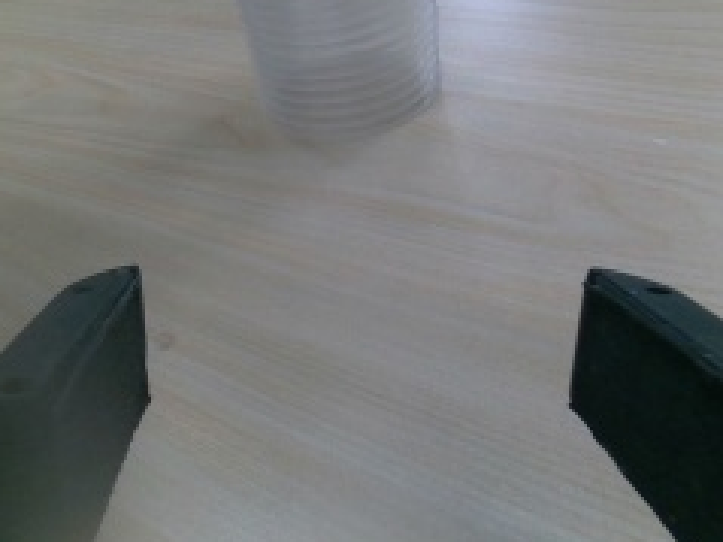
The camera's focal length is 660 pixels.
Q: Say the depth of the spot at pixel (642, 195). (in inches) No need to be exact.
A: 8 inches
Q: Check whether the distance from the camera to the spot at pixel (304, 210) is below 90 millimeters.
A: no
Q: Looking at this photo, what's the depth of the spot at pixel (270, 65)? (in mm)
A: 228 millimeters
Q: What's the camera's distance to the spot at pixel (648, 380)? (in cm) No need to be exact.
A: 8 centimeters
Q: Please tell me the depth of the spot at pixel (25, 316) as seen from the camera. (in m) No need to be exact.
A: 0.20 meters
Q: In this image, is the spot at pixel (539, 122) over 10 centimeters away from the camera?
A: yes
